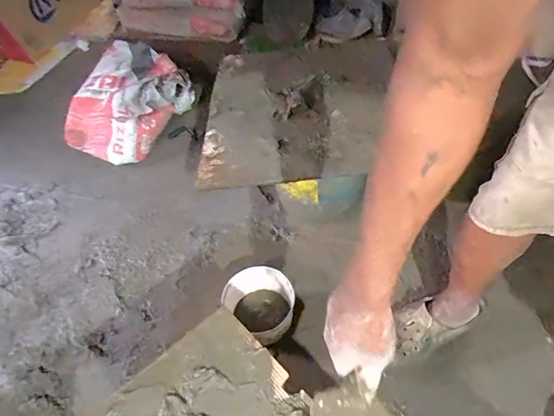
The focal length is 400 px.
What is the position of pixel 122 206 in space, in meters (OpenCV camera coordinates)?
(-0.503, -0.006, 1.307)

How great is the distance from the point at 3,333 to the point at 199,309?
0.51 meters

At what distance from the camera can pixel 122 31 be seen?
7.103ft

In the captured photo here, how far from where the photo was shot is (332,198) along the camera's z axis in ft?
3.55

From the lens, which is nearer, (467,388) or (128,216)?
(467,388)

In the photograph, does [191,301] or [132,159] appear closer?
[191,301]

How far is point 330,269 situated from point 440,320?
11.06 inches

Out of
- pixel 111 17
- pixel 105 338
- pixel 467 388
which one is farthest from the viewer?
pixel 111 17

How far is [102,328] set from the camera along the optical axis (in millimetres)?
1024

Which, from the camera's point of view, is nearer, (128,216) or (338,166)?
(338,166)

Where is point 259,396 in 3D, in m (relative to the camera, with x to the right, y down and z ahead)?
(-0.025, 0.257, 0.550)

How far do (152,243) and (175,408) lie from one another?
70.6 centimetres

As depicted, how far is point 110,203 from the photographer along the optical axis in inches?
51.67

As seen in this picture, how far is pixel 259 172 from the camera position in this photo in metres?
0.84

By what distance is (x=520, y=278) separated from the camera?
1.03 meters

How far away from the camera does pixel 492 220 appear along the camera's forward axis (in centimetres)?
67.1

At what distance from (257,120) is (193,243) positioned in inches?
16.84

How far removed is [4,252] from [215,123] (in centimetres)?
80.8

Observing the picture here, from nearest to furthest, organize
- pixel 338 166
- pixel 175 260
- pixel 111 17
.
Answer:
pixel 338 166 → pixel 175 260 → pixel 111 17

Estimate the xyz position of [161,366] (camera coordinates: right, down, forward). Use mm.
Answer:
(-170, 234, 594)

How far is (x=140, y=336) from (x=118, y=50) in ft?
3.55

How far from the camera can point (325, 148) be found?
2.751 ft

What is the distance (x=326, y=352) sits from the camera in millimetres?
939
